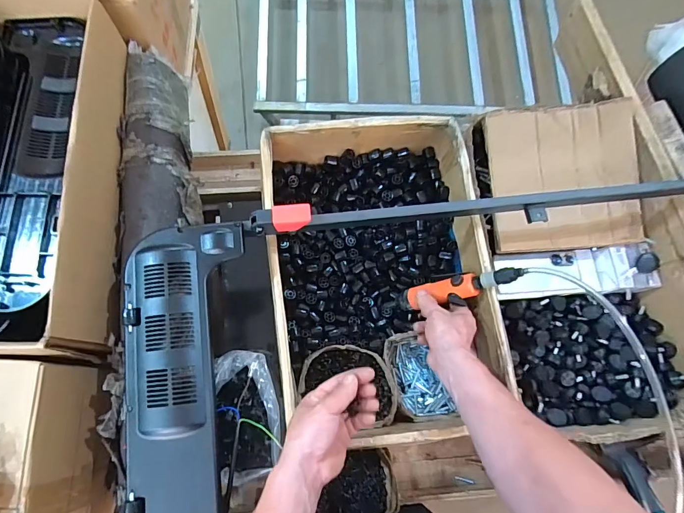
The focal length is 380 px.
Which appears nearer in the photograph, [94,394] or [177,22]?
[94,394]

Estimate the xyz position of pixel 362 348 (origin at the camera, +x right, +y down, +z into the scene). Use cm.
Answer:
(3.3, 16.7, 67.1)

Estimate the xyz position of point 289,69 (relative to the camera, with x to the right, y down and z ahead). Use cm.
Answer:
(-23.7, -80.5, 170.3)

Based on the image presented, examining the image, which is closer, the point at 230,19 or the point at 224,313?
the point at 224,313

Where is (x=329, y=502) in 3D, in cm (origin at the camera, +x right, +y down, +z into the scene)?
(-2.3, 42.6, 62.1)

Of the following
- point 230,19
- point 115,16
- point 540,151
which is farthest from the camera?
point 230,19

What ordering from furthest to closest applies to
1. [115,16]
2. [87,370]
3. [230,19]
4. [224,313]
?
[230,19] > [224,313] > [115,16] > [87,370]

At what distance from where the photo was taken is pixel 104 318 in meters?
0.530

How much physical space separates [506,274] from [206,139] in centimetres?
98.1

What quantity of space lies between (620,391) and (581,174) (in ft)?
1.269

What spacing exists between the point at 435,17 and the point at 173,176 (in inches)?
68.77

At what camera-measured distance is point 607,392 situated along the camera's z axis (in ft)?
2.241

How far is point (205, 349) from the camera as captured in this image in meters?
0.475

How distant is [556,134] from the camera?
76.9 centimetres

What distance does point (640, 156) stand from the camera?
2.501 ft

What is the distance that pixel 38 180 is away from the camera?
503mm

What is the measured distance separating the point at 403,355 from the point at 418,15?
5.852ft

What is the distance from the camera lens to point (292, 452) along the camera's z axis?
0.416 meters

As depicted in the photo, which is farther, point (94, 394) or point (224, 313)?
point (224, 313)

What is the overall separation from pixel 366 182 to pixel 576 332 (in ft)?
1.550

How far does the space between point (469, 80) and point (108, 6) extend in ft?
4.941

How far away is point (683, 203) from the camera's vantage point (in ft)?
2.362

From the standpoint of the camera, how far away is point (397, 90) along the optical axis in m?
1.861
